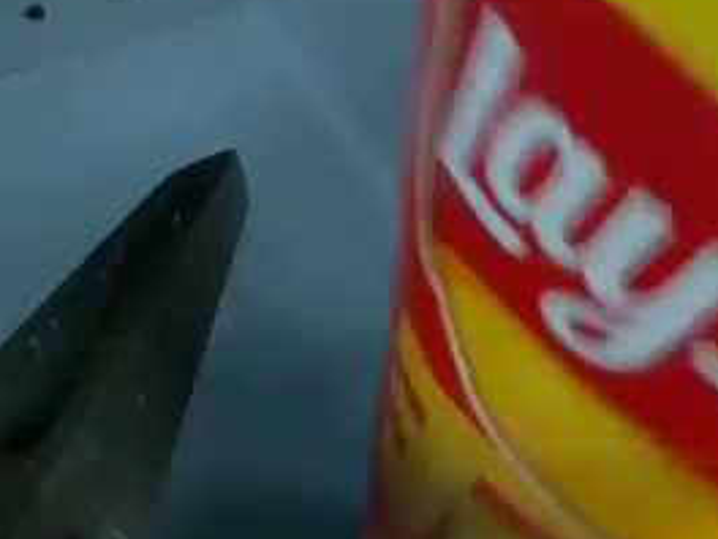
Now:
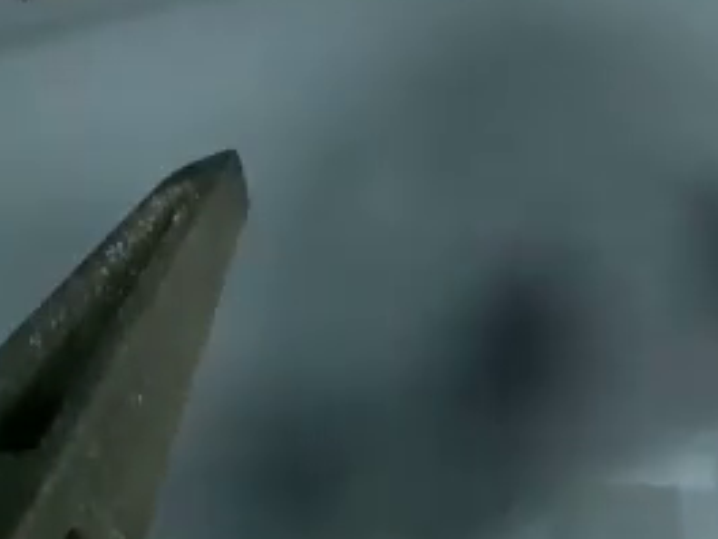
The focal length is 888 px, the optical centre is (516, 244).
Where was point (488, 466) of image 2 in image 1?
out of view
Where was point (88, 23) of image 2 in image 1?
out of view
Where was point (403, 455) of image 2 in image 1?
out of view
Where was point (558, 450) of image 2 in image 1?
out of view
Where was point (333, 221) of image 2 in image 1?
out of view
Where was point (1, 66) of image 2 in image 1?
out of view
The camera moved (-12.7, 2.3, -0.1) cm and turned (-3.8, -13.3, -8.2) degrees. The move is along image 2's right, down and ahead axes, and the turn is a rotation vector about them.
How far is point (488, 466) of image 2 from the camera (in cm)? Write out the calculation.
Same point in image 1: out of view, so can't triangulate
Depth by eye ≈ 17.5 cm
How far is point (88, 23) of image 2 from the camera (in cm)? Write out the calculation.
Same point in image 1: out of view, so can't triangulate
Depth by eye ≈ 22.4 cm
